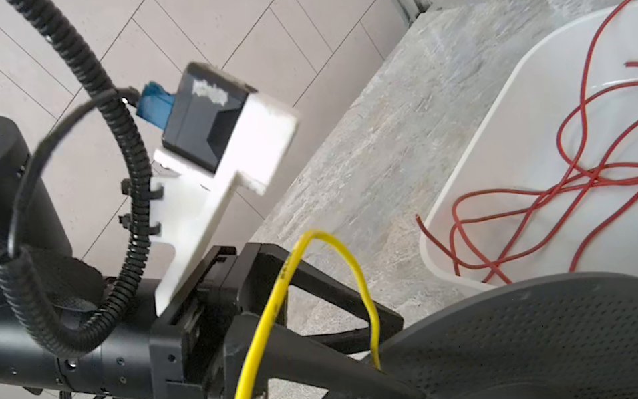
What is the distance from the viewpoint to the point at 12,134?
15.7 centimetres

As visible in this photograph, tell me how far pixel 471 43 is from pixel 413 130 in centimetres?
12.7

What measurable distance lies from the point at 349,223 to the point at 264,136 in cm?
41.2

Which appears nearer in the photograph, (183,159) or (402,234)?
(183,159)

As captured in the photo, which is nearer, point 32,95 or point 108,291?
point 108,291

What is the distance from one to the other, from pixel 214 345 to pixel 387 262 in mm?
342

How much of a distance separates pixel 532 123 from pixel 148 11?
469mm

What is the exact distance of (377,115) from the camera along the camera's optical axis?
0.67 metres

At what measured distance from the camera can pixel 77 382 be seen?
0.18 m

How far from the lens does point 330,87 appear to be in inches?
30.76

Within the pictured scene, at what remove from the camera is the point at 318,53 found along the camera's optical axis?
0.76 metres

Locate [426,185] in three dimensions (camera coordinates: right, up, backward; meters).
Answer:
(0.109, 0.008, -0.532)

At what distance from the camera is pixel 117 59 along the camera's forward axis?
0.60 metres

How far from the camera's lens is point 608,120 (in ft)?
1.47

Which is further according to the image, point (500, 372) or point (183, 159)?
point (500, 372)

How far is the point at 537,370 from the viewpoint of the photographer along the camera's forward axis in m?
0.20

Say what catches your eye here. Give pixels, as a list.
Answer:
- thin yellow cable (246, 385)

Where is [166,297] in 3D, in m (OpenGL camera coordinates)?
(-0.061, -0.036, -0.167)
